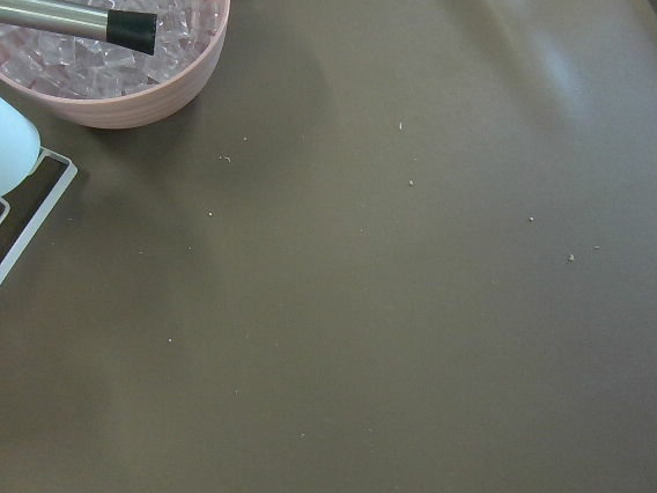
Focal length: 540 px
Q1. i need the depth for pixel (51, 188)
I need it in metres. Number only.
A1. 0.460

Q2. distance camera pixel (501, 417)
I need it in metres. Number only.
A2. 0.427

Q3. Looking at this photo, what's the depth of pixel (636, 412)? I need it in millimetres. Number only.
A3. 437

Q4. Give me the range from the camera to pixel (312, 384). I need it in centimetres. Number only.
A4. 42.5

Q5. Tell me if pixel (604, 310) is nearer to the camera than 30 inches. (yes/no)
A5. yes

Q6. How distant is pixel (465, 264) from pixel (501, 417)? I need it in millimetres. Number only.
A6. 128

